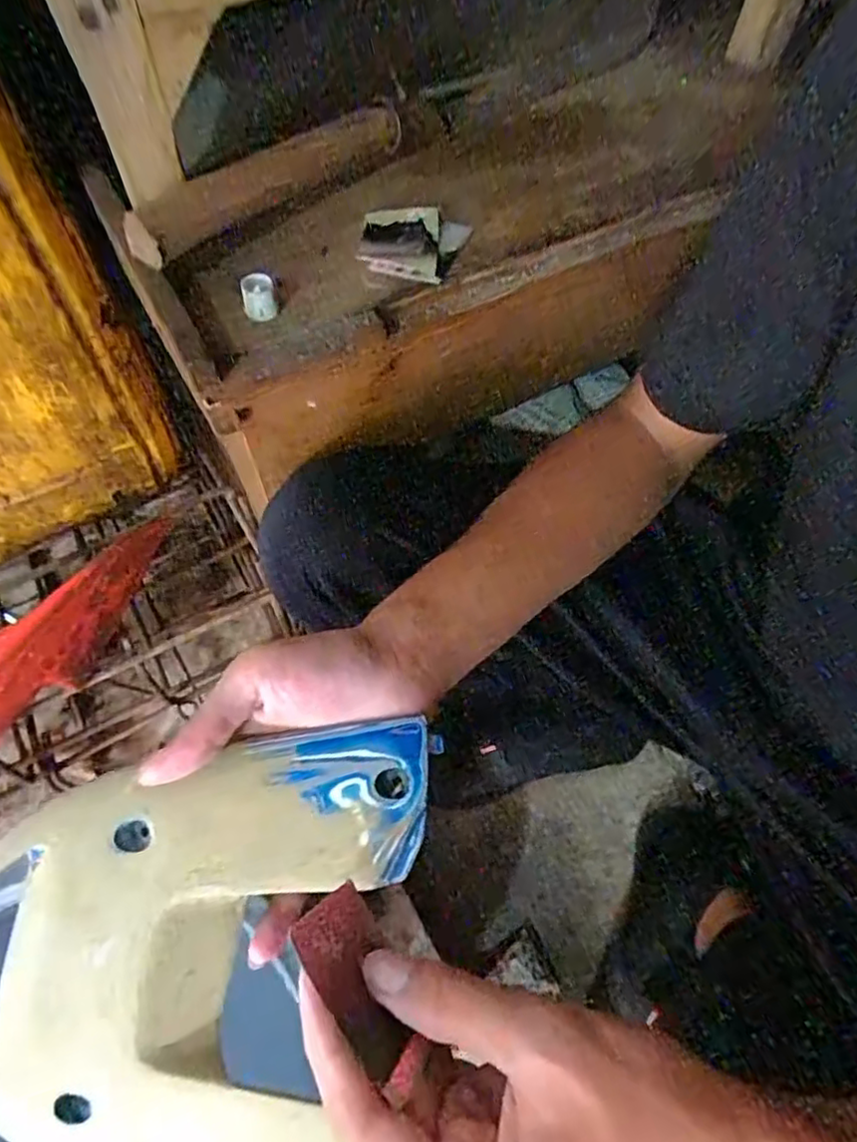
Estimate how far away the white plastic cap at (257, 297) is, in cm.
32.4
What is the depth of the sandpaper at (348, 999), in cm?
20.7
